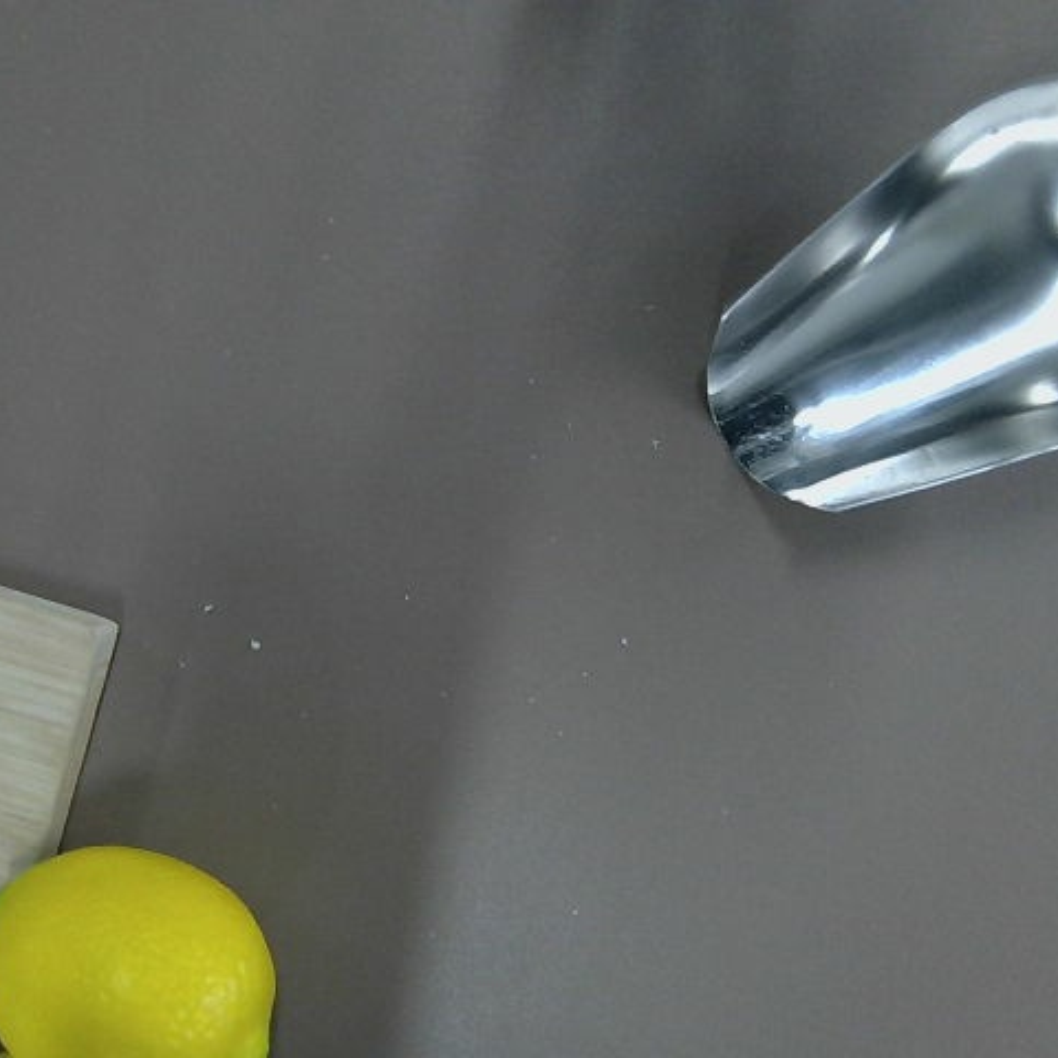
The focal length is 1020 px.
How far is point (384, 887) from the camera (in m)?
0.330
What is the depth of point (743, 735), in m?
0.323
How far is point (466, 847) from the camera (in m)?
0.328
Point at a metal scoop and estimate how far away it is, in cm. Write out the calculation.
Location: (975, 320)
Edge pixels: (913, 153), (1009, 460)
Size in the image = sqrt((1009 - 913)^2 + (460 - 153)^2) = 322 px
True size: about 9.2 cm
Depth = focal length * true size / size in the image = 1020 * 9.2 / 322 = 29.1 cm
